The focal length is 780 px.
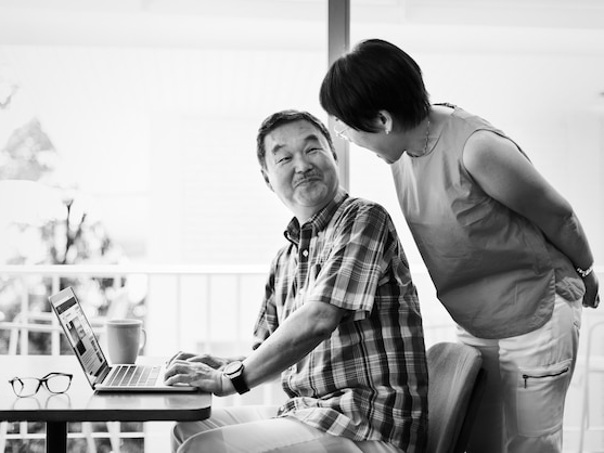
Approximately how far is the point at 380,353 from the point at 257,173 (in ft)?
17.2

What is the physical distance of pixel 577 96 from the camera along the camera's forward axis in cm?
582

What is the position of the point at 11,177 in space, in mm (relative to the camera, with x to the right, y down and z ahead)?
(-3066, -521, 8159)

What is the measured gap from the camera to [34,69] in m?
6.63

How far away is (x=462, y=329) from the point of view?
6.25 ft

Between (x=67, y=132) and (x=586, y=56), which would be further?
(x=67, y=132)

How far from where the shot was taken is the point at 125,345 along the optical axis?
1.84m

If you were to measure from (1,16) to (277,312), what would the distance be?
419 cm

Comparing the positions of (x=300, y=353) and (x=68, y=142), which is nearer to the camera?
(x=300, y=353)

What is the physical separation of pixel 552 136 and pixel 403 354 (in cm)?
441

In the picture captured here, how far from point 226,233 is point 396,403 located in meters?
5.49

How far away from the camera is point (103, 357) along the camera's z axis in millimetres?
1776

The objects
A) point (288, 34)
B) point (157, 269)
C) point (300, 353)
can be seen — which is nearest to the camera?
point (300, 353)

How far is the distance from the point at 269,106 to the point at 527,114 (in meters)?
2.43

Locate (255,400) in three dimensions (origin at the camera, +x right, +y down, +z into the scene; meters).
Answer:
(-0.30, 1.12, 4.99)

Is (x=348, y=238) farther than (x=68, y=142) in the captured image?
No

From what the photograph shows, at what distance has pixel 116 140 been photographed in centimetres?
758

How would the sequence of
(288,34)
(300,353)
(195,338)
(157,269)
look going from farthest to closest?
(195,338) > (288,34) > (157,269) > (300,353)

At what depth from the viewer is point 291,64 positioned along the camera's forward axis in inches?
256

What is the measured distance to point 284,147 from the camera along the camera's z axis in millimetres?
1843

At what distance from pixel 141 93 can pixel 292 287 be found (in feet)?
18.7

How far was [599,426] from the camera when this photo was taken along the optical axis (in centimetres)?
501

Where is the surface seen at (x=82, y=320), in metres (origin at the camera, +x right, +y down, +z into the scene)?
(-0.50, 0.22, 1.78)
